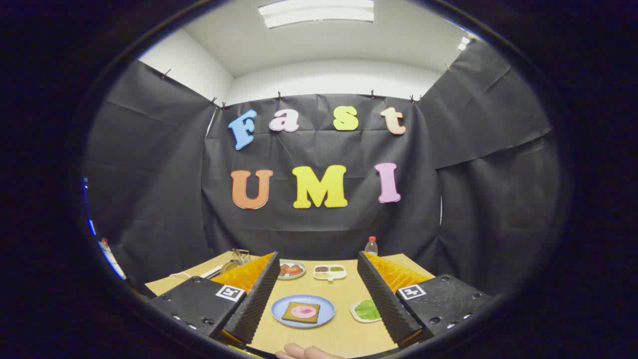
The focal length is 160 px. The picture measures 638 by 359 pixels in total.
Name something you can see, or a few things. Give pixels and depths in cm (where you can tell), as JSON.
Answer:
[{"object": "wooden table", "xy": [343, 334]}, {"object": "small white tray", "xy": [354, 313]}, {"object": "white divided dish", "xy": [329, 271], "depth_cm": 67.1}, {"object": "toaster", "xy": [238, 259], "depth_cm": 63.1}, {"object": "red-capped bottle", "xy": [371, 245], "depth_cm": 64.1}, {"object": "blue plate", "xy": [279, 311]}]

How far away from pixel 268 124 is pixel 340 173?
0.701 meters

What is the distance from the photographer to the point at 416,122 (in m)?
1.046

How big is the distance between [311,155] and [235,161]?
584mm

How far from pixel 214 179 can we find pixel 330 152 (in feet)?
2.896

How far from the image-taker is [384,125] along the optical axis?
3.568ft

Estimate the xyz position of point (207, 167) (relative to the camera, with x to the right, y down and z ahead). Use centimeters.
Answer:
(-89.1, -13.2, 99.0)

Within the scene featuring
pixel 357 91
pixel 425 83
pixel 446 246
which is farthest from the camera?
pixel 425 83

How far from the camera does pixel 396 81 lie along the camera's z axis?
57.37 inches

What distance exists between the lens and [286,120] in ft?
3.666

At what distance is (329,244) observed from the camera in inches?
37.95

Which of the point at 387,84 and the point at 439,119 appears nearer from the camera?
the point at 439,119

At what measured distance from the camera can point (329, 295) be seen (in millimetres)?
470

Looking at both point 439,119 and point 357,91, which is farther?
point 357,91

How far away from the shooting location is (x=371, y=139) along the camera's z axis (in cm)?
108.3

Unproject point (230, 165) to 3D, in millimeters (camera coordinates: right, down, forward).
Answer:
(-700, -146, 1056)

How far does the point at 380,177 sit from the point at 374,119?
1.701ft

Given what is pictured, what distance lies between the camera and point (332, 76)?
1.537 meters
